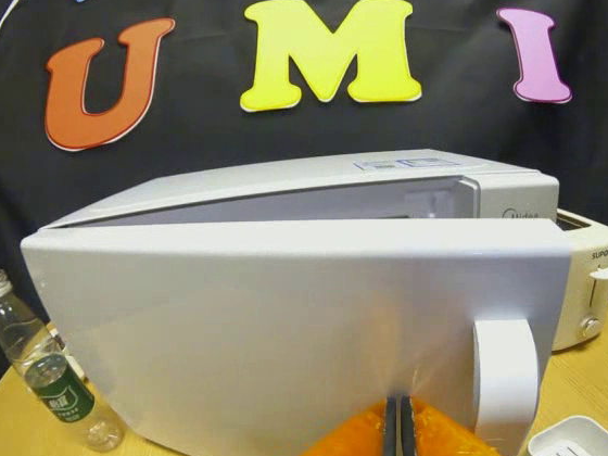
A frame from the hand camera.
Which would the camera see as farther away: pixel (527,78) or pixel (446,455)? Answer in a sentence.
Pixel (527,78) is further.
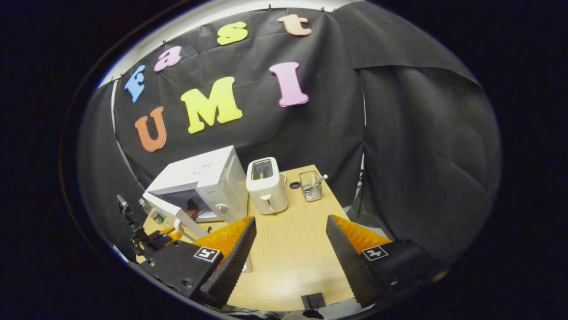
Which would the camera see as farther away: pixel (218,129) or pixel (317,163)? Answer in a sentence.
Pixel (317,163) is further.
